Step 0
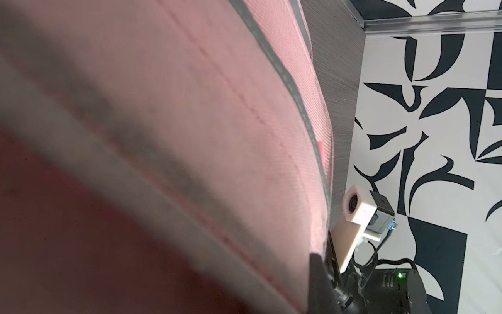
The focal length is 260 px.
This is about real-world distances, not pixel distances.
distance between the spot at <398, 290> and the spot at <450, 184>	44.9 centimetres
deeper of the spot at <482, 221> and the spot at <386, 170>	The spot at <386, 170>
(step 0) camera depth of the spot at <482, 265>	54.4 centimetres
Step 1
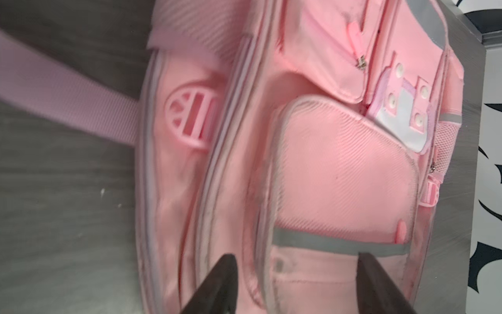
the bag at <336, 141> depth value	19.0 centimetres
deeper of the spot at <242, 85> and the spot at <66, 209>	The spot at <66, 209>
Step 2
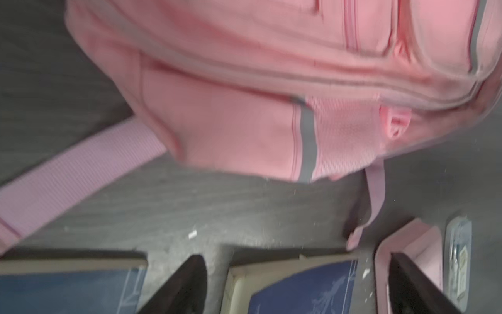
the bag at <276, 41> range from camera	13.2 centimetres
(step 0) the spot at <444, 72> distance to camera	56.8 centimetres
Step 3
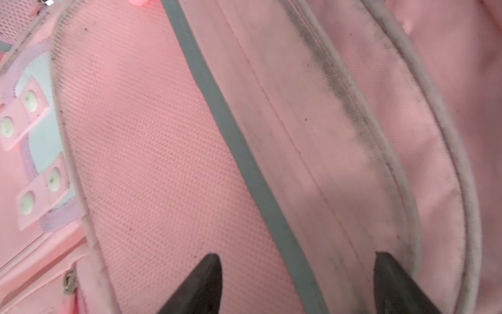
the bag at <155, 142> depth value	14.9 centimetres
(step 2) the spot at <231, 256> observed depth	20.7 centimetres
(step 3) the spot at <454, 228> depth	9.3 centimetres
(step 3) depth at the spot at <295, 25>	10.6 centimetres
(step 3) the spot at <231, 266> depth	10.6 centimetres
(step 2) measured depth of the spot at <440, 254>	28.3 centimetres
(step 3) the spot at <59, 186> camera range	18.4 centimetres
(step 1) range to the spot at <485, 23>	49.4 centimetres
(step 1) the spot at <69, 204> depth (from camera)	17.0 centimetres
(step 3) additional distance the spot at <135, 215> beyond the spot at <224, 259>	3.9 centimetres
